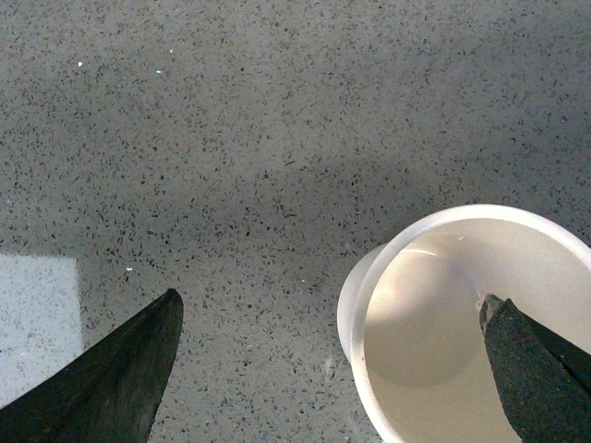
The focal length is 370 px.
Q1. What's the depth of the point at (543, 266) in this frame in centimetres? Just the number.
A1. 13.7

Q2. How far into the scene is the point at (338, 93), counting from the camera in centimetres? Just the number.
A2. 22.0

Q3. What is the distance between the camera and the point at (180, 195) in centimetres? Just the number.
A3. 20.9

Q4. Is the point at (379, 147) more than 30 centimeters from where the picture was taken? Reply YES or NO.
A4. NO.

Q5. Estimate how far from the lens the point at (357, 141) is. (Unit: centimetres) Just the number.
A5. 21.4

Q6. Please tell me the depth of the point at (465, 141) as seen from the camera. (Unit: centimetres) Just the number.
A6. 21.4

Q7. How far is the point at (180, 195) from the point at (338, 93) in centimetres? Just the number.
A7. 11.1

